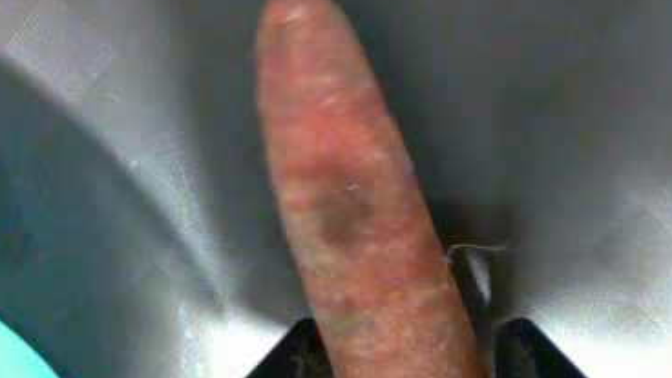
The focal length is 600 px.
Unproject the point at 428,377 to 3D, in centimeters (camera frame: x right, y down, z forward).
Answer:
(1.3, 2.6, 8.3)

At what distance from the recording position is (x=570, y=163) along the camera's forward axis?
3.48 inches

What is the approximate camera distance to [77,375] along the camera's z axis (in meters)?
0.113

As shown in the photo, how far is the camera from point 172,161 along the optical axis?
0.096m

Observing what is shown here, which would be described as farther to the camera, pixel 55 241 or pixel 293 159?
pixel 55 241

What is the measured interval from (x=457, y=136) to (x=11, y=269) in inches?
3.01

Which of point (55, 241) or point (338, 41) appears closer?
point (338, 41)

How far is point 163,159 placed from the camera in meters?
0.096

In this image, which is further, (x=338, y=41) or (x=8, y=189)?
(x=8, y=189)

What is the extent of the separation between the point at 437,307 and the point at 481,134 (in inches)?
1.05

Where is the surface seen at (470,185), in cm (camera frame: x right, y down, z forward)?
(2.1, -0.1, 9.2)

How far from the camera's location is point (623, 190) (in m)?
0.089

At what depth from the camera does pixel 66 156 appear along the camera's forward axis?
9.7cm

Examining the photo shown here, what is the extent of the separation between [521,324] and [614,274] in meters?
0.021

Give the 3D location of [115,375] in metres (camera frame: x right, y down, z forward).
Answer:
(-0.038, 0.032, 0.112)

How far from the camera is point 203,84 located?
0.090 meters

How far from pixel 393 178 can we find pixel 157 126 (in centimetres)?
3.8

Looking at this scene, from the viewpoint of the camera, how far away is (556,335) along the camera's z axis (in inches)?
3.93

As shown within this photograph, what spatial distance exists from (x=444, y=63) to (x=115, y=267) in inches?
2.49

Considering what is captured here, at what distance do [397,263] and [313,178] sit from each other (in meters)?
0.016

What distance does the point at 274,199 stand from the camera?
96 millimetres
